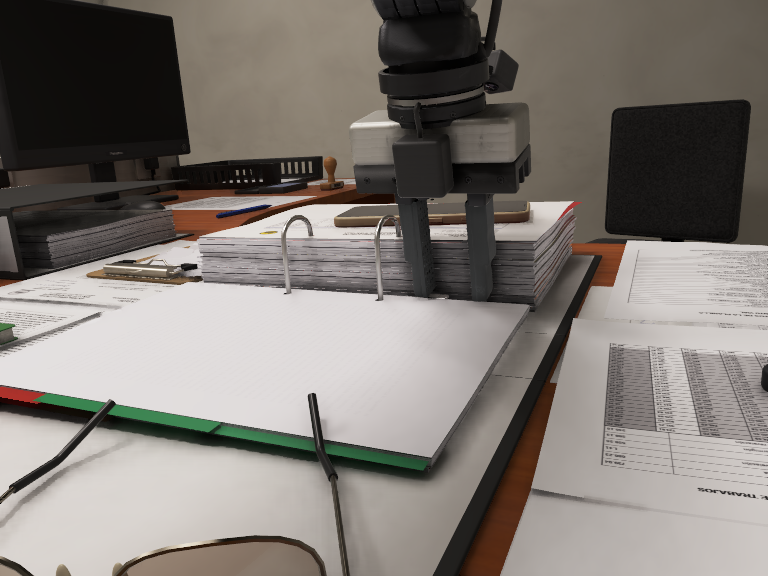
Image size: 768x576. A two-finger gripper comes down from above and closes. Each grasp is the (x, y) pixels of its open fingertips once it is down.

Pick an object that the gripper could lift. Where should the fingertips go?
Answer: [[285, 428], [345, 419]]

